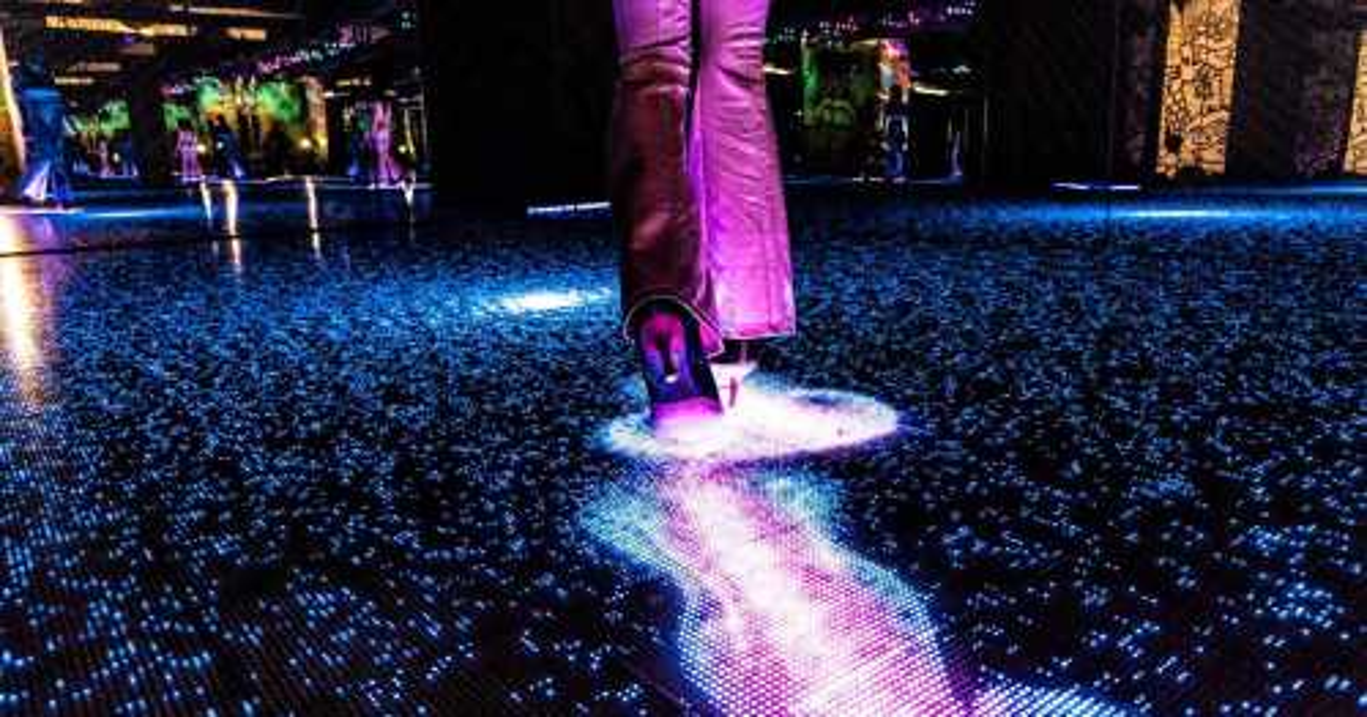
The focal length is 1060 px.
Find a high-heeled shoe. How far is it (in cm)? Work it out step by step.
Pixel: (676, 370)
Opposite edges: (660, 302), (687, 428)
Size in pixels = sqrt((687 - 660)**2 + (428 - 302)**2) = 129 px
True size ~ 17.0 cm
Distance from the camera = focal length * true size / size in pixels = 1060 * 17.0 / 129 = 139.7 cm
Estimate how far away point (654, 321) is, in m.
1.374
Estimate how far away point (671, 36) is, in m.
1.394
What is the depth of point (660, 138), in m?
1.394
